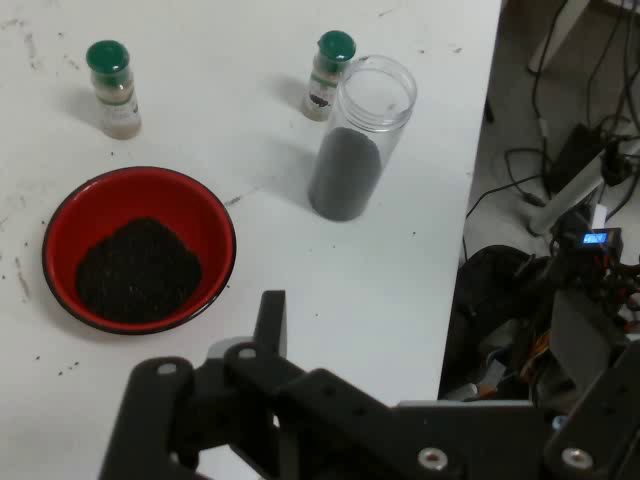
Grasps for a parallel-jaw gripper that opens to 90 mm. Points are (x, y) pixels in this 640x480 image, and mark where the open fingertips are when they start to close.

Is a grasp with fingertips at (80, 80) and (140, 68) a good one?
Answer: Yes

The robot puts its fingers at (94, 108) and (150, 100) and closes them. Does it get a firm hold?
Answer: No

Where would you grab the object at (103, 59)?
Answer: [[79, 83], [145, 75]]

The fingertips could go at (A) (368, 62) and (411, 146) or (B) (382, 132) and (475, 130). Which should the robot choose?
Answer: A

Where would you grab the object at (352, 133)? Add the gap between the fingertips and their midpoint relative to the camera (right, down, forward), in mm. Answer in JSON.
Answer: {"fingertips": [[323, 89], [420, 127]], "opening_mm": 84, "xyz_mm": [41, -106, 490]}

